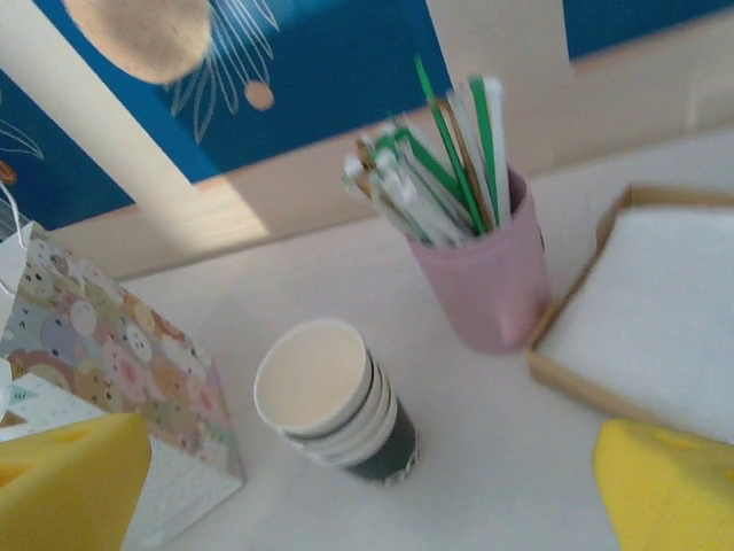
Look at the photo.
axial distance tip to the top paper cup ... 18.3 cm.
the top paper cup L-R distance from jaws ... Left by 4.0 cm.
